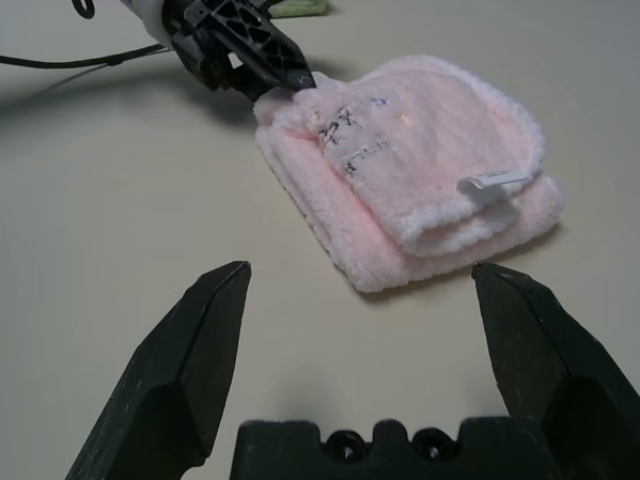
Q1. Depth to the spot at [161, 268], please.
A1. approximately 19.8 cm

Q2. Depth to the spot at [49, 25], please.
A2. approximately 40.6 cm

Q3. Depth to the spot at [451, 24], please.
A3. approximately 48.3 cm

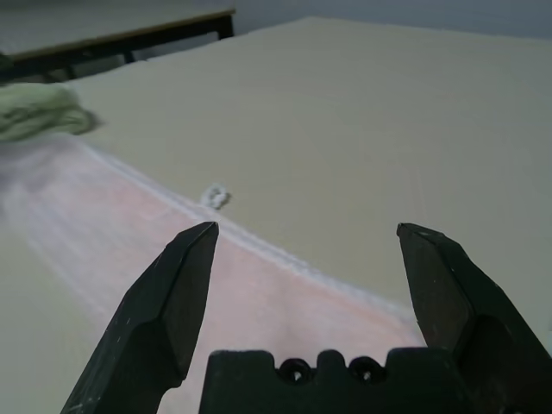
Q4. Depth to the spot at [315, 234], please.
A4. approximately 27.6 cm

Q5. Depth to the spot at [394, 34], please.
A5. approximately 86.9 cm

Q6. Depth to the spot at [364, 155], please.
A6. approximately 37.5 cm

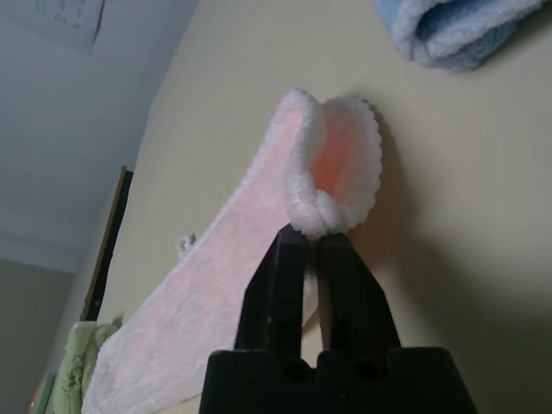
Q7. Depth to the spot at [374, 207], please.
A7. approximately 14.1 cm

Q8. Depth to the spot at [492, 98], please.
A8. approximately 11.5 cm

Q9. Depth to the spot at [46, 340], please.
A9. approximately 214.3 cm

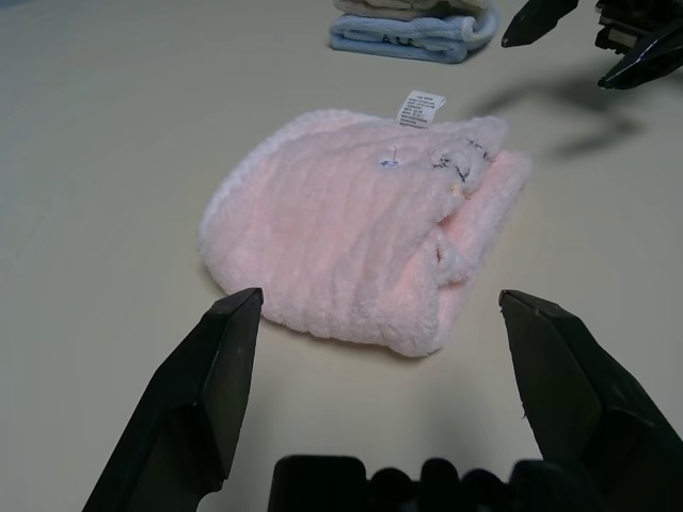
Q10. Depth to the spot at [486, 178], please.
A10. approximately 24.6 cm

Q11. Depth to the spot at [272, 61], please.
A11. approximately 45.6 cm

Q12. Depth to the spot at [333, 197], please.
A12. approximately 22.1 cm

